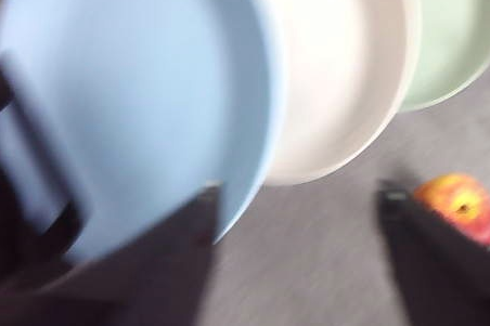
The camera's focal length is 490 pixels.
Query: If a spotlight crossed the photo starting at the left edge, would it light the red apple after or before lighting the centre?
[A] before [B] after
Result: B
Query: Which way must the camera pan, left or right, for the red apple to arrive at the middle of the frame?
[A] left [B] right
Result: B
